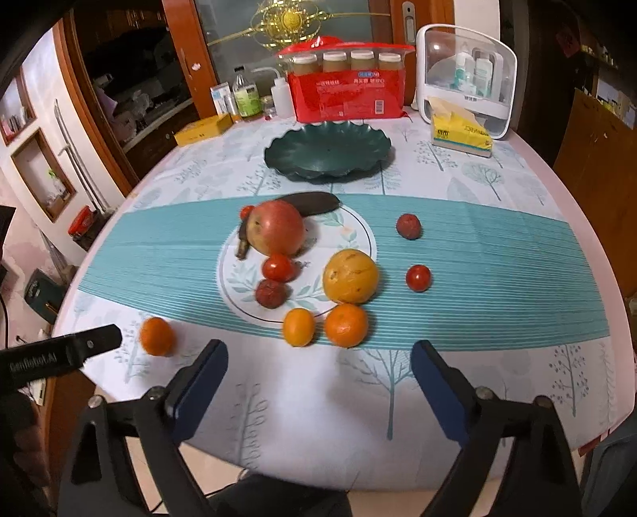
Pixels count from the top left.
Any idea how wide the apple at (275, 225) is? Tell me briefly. Around 6.7 centimeters, I'd say.
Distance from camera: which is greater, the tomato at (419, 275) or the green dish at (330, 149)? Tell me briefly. The green dish.
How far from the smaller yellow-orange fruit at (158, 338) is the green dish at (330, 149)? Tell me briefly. ~43.5 centimeters
